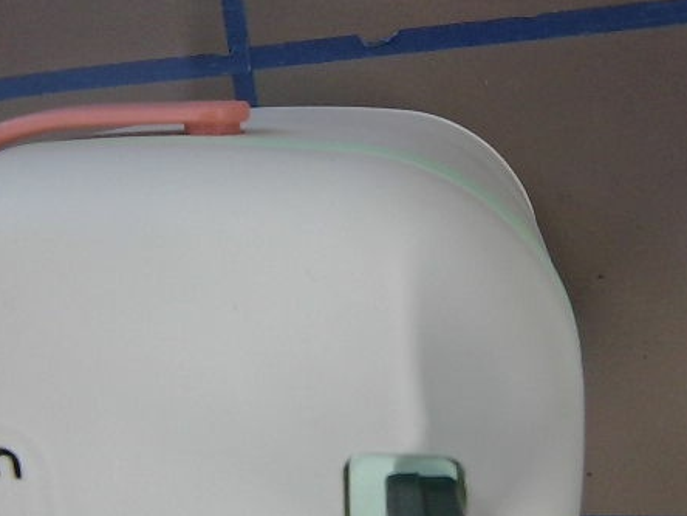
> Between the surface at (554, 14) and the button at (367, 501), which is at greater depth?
The surface at (554, 14).
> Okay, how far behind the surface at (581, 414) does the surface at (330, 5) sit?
13.5cm more distance.
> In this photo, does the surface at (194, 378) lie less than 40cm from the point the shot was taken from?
Yes.
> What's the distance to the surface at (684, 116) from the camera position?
About 28.6cm.
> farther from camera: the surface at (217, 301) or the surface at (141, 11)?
Farther: the surface at (141, 11)
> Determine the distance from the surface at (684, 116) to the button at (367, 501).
The distance is about 21.5cm.
